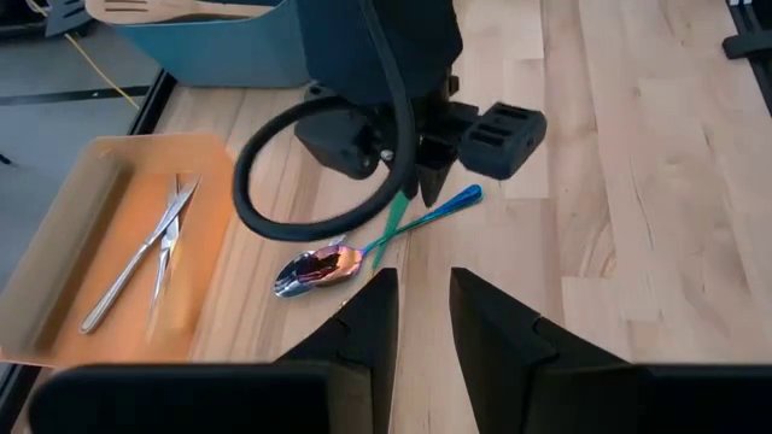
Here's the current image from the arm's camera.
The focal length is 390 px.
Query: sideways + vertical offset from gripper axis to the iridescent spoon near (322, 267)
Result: left 0.075 m and down 0.114 m
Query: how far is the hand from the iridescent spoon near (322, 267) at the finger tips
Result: ~0.276 m
